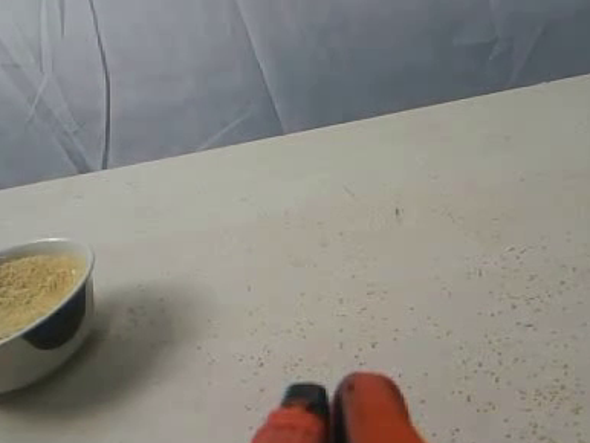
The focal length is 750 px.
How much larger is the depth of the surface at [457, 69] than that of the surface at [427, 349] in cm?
36.5
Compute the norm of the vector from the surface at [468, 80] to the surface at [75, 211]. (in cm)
40.8
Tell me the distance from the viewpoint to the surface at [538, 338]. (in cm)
38.6
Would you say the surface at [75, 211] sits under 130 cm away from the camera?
yes
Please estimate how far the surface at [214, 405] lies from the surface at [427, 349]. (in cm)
12.0
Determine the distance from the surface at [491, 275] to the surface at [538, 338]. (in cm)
6.3
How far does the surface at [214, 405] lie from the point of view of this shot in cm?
41.5
